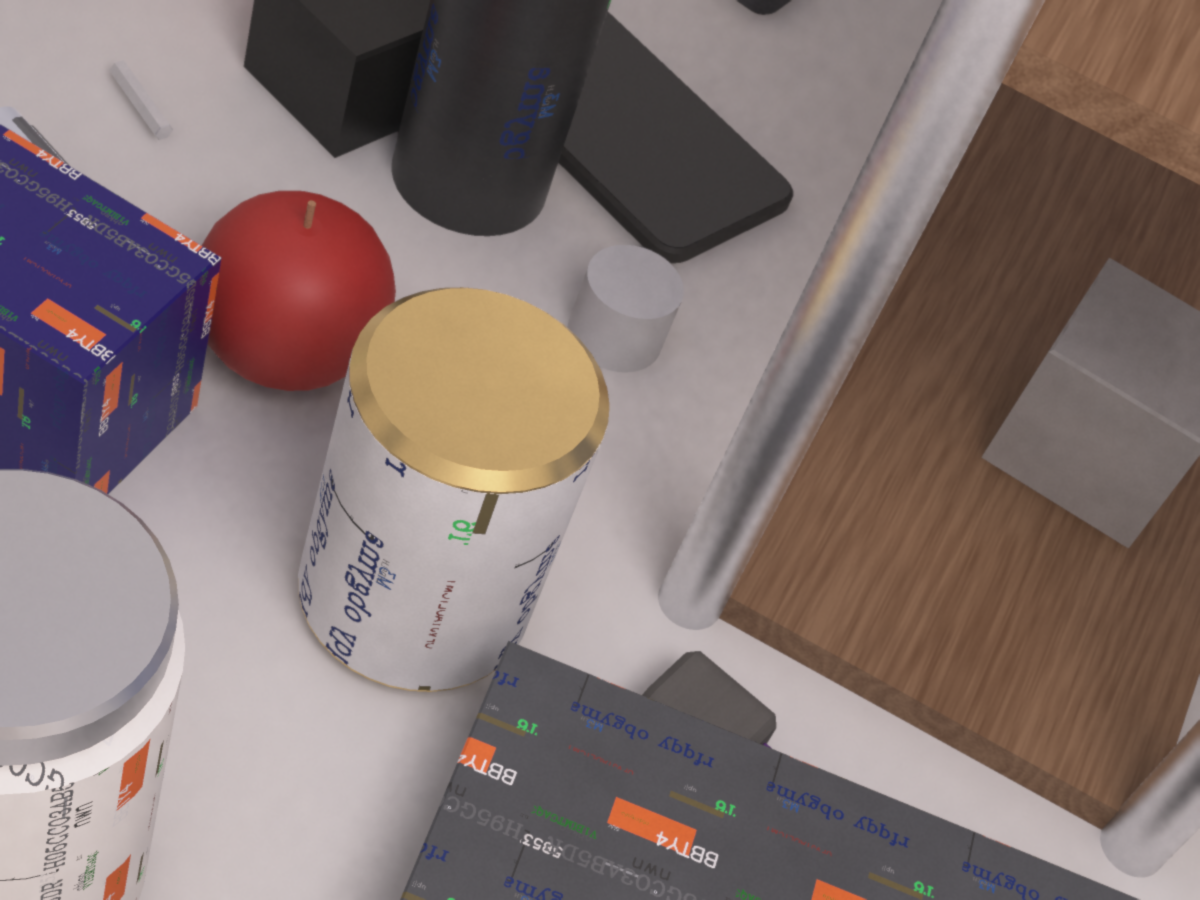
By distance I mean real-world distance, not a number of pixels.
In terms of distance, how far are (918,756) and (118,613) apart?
298 mm

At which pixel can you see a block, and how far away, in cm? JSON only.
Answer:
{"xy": [1110, 407], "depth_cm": 69.6}

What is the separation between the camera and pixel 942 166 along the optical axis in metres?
0.518

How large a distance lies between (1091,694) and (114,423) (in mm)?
328

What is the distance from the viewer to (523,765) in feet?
1.899

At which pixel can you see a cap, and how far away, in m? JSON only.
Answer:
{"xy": [626, 307], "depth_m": 0.718}

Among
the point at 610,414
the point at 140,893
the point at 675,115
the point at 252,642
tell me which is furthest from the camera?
the point at 675,115

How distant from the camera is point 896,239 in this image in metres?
0.537

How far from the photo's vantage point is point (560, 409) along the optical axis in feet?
1.877

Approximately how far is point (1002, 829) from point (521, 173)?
11.16 inches

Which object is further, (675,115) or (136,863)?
(675,115)

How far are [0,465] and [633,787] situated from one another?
0.718ft

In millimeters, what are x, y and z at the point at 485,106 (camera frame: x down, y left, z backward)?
(-119, 40, -715)

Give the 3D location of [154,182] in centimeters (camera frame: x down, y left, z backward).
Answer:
(-9.6, 16.0, -73.9)

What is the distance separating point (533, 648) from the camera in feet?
2.149

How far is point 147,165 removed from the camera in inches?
29.26

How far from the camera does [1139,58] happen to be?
0.503 m

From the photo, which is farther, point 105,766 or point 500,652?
point 500,652

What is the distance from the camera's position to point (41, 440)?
24.10 inches
